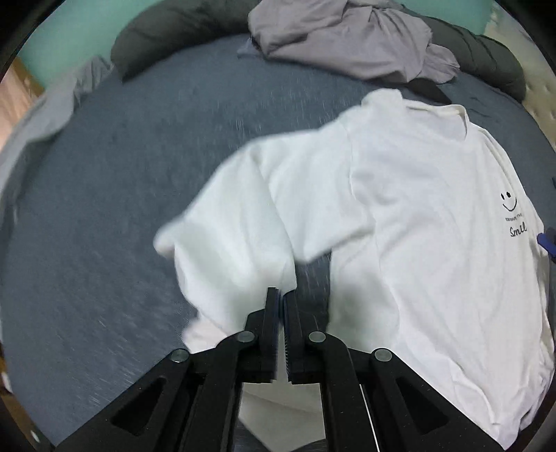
point (285, 167) distance from lens: 7.6 inches.
the white long-sleeved shirt seen at (434, 226) distance from lens: 6.7 inches.
the blue bedspread seen at (122, 174) distance from lens: 9.6 inches.
point (352, 268) distance from lens: 6.3 inches.
point (204, 305) distance from lens: 5.3 inches.
point (219, 255) distance from lens: 6.2 inches.
distance camera to point (172, 89): 12.8 inches.
distance from camera to point (258, 373): 2.7 inches.
